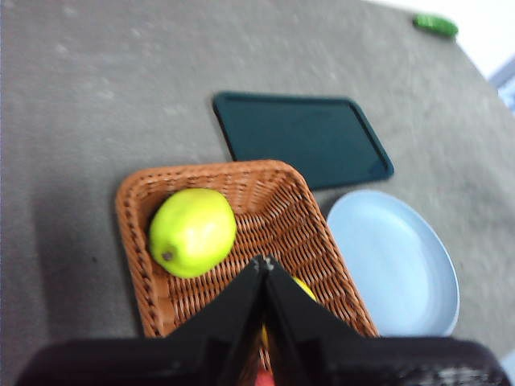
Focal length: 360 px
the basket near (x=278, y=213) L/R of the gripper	right
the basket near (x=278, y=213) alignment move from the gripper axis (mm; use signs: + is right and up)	(16, -95)
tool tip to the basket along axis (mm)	266
